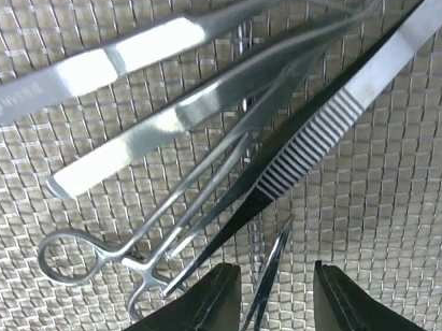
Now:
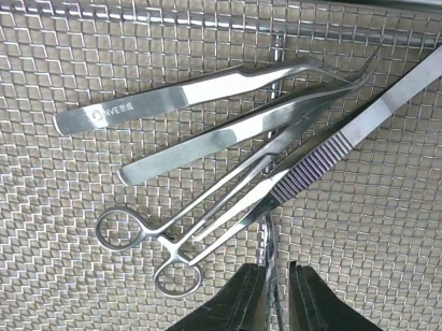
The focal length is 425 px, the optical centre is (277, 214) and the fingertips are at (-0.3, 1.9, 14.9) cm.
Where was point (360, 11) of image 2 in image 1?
out of view
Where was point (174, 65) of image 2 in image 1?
[92, 20]
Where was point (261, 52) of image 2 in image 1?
out of view
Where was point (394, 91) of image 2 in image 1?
[415, 20]
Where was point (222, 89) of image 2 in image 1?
[165, 45]
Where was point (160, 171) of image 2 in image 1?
[105, 174]
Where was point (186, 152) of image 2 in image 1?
[134, 142]
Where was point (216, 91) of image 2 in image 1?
[157, 50]
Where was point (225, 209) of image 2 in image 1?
[202, 212]
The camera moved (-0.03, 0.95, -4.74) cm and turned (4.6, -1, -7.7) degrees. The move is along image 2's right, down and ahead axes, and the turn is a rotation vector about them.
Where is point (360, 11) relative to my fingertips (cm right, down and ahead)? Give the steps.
Same point in image 1: out of view, so can't triangulate
Depth by eye ≈ 15.0 cm
Right of the camera ≈ 3.0 cm
Down from the camera ≈ -7.3 cm
From the fingertips = (right, down, depth) − fingertips = (3.0, -7.3, 15.0) − (-0.3, 1.9, 14.9) = (3.3, -9.2, 0.1) cm
Between the fingers? no
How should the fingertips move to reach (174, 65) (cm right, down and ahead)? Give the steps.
Same point in image 1: (92, 20)
Lens distortion: small
With the camera's turn undone = (92, 20) rotated by (-4.6, 1, 7.7) degrees = (131, 40)
Parallax in x = 131 − 174 = -43 px
Pixels from centre = 131 − 277 = -146 px
Depth = (focal length × move right − pixels from centre × move ahead) ÷ parallax = (425 × (-0.03) − (-146) × (-4.74)) ÷ (-43) = (-12.75 − 692.04) ÷ (-43) = -704.79 ÷ (-43) = 16.4 cm
Right of the camera = (x − centre x) × depth ÷ focal length = (174 − 277) × 16.4 ÷ 425 = -4.0 cm
Down from the camera = (y − centre y) × depth ÷ focal length = (65 − 214) × 16.4 ÷ 425 = -5.7 cm
From the fingertips = (right, down, depth) − fingertips = (-4.0, -5.7, 16.4) − (-0.3, 1.9, 14.9) = (-3.7, -7.6, 1.5) cm
Between the fingers? no
